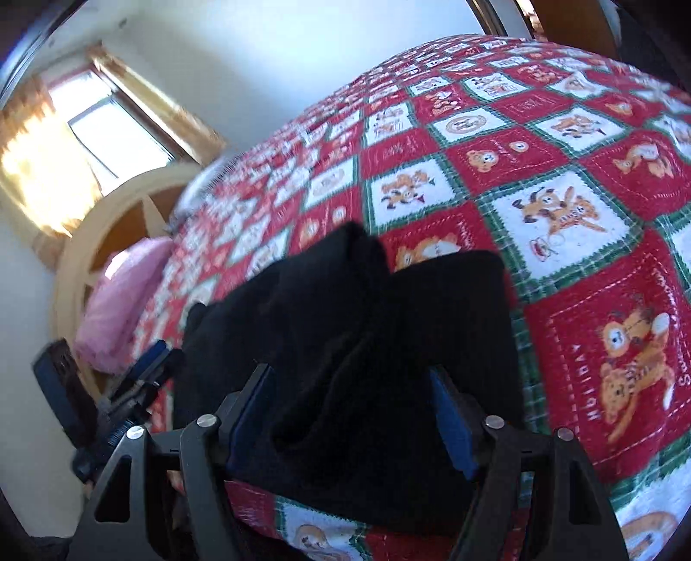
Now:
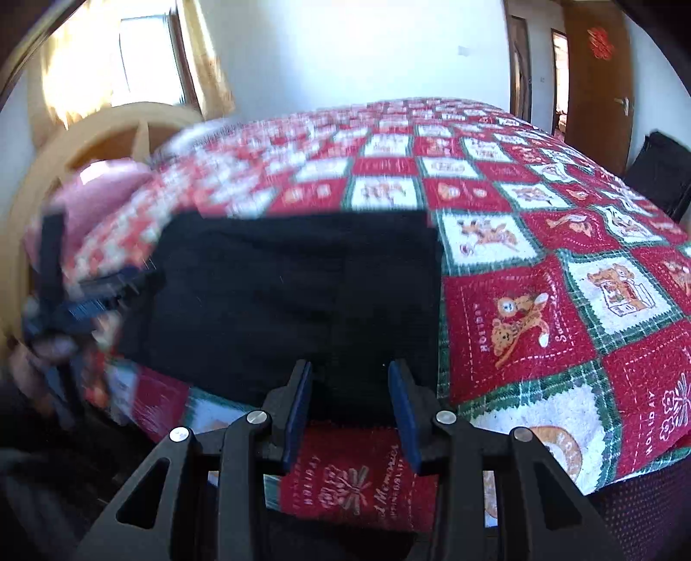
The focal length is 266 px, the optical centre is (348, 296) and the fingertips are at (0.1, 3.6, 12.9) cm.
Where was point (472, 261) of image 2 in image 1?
[554, 268]
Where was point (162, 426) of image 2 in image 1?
[259, 522]
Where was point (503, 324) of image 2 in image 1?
[614, 371]
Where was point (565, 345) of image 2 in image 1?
[689, 390]
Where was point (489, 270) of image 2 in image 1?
[579, 277]
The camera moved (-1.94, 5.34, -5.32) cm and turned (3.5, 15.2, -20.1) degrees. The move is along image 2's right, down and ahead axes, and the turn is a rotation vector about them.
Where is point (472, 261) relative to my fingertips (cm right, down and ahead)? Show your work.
In image 1: (554, 268)
Lens distortion: too large to triangulate
Depth ≈ 18.5 cm
Right of the camera ≈ 9.4 cm
Down from the camera ≈ -2.7 cm
From the fingertips = (right, down, depth) − fingertips = (9.4, -2.7, 18.5) − (0.1, 3.6, 12.9) = (9.3, -6.3, 5.6) cm
Between the fingers? no
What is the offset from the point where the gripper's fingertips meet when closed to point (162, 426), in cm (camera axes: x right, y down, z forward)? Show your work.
In image 1: (259, 522)
Lens distortion: too large to triangulate
Depth ≈ 15.9 cm
Right of the camera ≈ -15.3 cm
Down from the camera ≈ 10.7 cm
From the fingertips = (right, down, depth) − fingertips = (-15.3, 10.7, 15.9) − (0.1, 3.6, 12.9) = (-15.4, 7.1, 3.0) cm
Between the fingers? no
